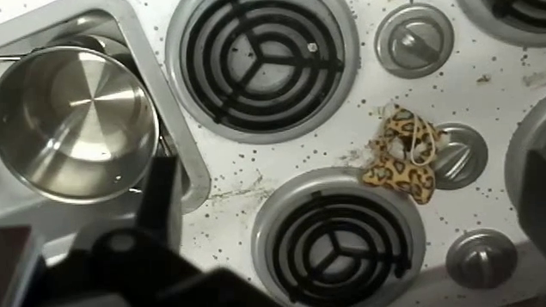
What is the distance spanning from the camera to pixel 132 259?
4.19 inches

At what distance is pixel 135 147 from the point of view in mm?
478

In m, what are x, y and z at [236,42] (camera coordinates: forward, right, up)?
(0.427, -0.025, 0.076)

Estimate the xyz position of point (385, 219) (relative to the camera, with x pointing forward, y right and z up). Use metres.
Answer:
(0.480, 0.084, -0.049)

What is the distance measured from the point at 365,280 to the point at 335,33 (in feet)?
0.653

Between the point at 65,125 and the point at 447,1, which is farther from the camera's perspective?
the point at 65,125

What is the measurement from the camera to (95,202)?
48.0 centimetres

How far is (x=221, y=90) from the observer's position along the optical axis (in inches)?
17.34

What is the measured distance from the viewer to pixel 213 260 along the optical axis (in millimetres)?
509

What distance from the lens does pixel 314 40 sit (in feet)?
1.389

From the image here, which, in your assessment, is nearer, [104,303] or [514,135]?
[104,303]

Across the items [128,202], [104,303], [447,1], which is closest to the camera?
[104,303]

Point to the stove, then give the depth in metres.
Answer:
(300,162), 0.471 metres

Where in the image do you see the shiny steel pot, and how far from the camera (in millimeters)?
(73, 124), 491 millimeters

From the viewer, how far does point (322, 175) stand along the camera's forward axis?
47.3cm

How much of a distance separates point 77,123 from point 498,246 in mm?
340

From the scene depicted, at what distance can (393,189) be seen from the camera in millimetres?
478

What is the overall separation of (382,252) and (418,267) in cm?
3.2

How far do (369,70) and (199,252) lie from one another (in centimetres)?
19.7
